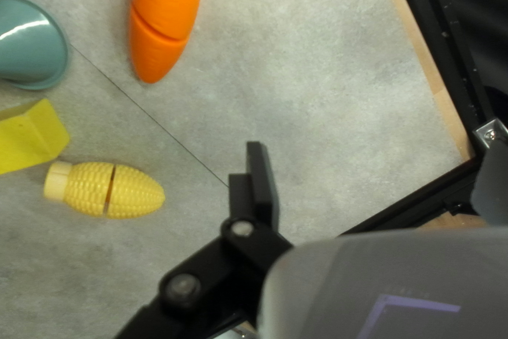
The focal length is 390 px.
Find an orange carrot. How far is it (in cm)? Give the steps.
Pixel: (169, 2)
Endpoints: (129, 13), (194, 20)
Apparent size = √((194 - 129)² + (20 - 13)²) = 65 px
Actual size ≈ 3.3 cm
Depth = focal length · actual size / apparent size = 390 · 3.3 / 65 = 19.8 cm
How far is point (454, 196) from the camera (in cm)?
31.5
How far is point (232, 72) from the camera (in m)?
0.25
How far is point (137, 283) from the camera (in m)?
0.35
